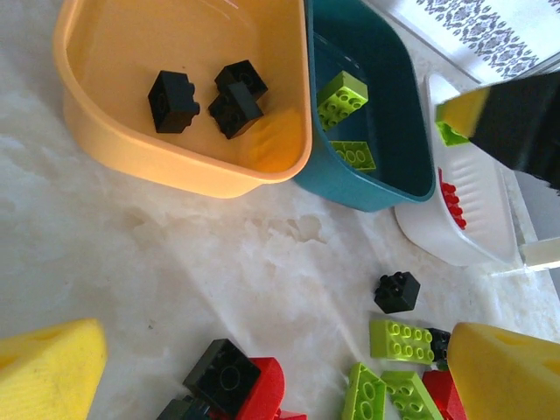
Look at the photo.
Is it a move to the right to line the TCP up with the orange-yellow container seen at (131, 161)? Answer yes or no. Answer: no
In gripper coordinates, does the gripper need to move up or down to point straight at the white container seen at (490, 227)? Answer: down
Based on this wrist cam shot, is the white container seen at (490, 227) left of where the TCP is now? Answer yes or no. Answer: no
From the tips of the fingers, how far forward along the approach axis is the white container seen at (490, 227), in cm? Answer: 31.5
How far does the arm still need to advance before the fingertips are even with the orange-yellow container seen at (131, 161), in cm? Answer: 12.4
